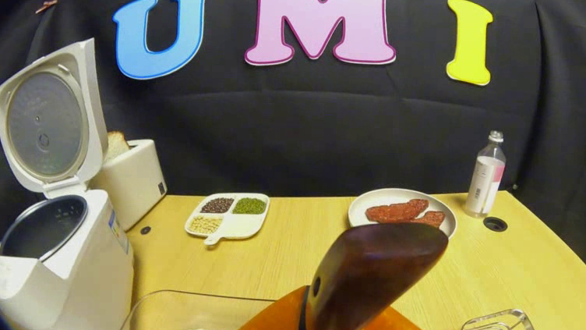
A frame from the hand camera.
Would you say the white toaster at (133, 179) is behind the dark brown wooden spoon at (371, 265), depth-wise, from the camera's view?
[A] No
[B] Yes
Answer: B
Is pixel (294, 254) in excess of 700 millimetres from the lens?
[A] No
[B] Yes
Answer: A
Give me the depth of pixel (249, 77).
[A] 555 millimetres
[B] 1059 millimetres
Answer: A
How far is the white toaster at (133, 179) to the dark brown wooden spoon at (371, 265)?
[A] 928 millimetres
[B] 324 millimetres
[C] 549 millimetres
[D] 1571 millimetres
Answer: C
Is the camera closer to pixel (248, 41) than to pixel (311, 176)?
[A] Yes
[B] No
Answer: A
